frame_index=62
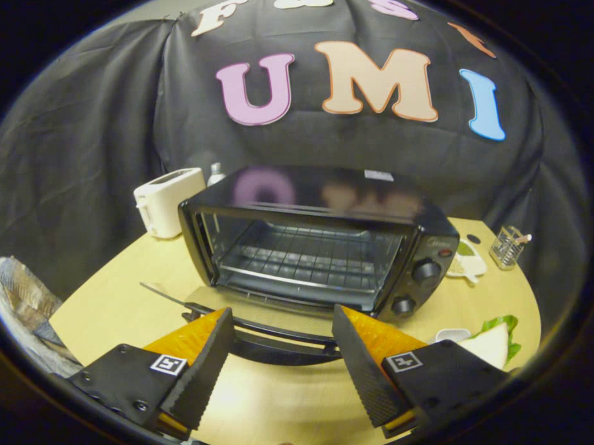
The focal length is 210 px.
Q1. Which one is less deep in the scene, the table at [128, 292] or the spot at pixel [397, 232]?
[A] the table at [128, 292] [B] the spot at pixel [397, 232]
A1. [B] the spot at pixel [397, 232]

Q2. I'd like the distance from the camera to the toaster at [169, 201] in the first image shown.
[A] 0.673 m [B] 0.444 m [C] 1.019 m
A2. [B] 0.444 m

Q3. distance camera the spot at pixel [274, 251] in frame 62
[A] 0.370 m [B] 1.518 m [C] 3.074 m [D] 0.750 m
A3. [A] 0.370 m

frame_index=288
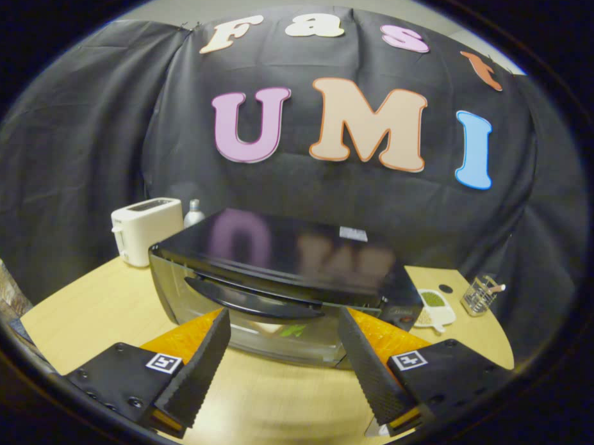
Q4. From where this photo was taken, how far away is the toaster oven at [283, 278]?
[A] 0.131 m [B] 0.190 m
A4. [B] 0.190 m

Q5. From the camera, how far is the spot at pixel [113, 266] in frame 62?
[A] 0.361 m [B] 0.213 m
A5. [A] 0.361 m

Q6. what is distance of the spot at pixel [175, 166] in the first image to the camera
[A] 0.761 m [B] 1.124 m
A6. [A] 0.761 m

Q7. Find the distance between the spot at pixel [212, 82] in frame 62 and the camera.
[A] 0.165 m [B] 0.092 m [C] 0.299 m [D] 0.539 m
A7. [D] 0.539 m

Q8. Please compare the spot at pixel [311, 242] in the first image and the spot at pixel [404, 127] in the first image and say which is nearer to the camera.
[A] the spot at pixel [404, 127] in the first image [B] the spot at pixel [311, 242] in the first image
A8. [B] the spot at pixel [311, 242] in the first image

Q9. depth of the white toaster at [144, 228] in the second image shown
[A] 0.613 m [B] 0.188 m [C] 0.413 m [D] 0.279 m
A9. [C] 0.413 m

